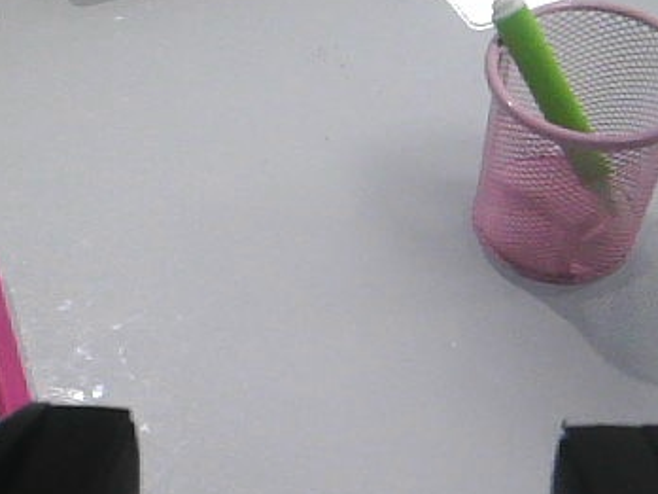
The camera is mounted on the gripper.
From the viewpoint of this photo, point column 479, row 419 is 0.394 m away.
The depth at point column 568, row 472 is 0.104 m.
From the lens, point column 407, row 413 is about 0.397 m away.
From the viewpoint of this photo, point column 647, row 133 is 0.355 m away.
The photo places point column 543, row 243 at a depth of 0.416 m.
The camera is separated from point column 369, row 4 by 0.570 m.
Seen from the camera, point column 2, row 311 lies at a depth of 0.422 m.
